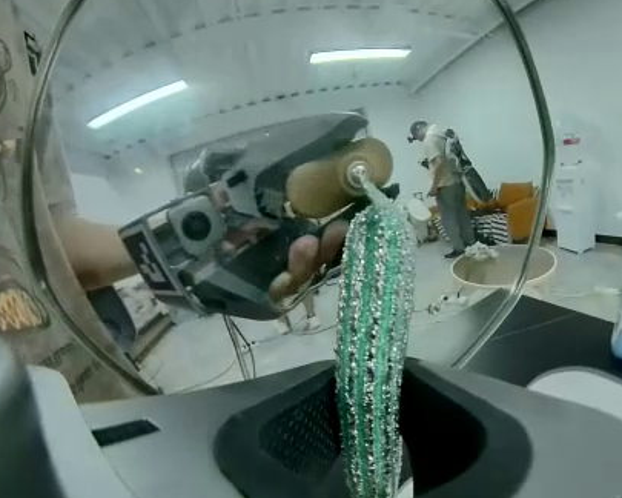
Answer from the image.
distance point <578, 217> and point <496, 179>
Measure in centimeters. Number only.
148.1
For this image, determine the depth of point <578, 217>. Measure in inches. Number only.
47.8
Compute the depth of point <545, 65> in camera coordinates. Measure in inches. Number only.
47.3
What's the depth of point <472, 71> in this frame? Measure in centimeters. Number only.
222.6
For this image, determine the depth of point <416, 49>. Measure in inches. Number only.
97.8
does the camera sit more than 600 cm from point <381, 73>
no
